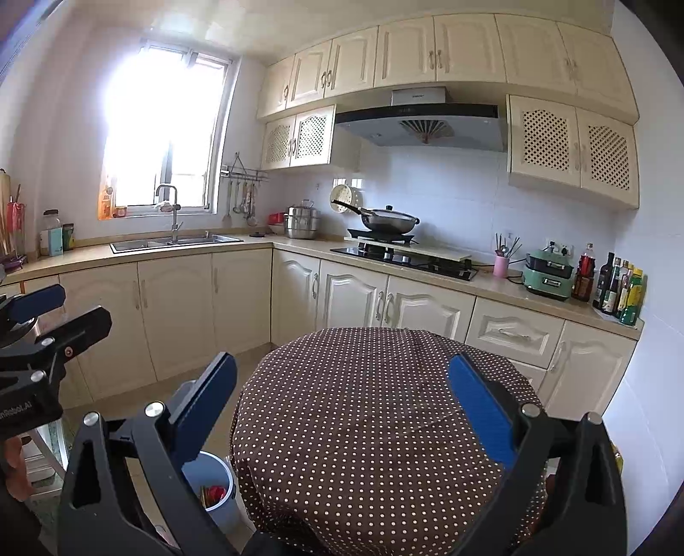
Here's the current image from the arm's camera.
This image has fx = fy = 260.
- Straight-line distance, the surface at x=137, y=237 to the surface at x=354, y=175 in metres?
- 1.61 meters
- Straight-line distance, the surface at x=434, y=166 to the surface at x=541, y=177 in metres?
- 0.74 meters
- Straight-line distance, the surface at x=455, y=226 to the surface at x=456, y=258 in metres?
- 0.44 meters
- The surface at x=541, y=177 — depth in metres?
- 0.91 meters
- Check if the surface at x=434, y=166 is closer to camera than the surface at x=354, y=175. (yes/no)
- yes
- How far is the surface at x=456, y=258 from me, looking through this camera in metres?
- 1.15 meters
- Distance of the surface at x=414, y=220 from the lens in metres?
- 1.42 meters
